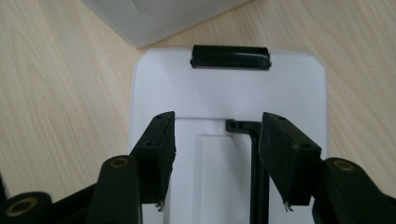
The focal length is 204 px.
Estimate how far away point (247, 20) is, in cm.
21.0
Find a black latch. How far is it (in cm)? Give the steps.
Position in the image: (230, 57)
Opposite edges: (192, 56), (269, 59)
Size in the image = √((269 - 192)² + (59 - 56)²) = 77 px
Real size ≈ 6.8 cm
Distance from the camera = focal length × real size / size in the image = 204 × 6.8 / 77 = 18.0 cm
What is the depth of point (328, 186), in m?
0.062
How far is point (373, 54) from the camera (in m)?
0.207
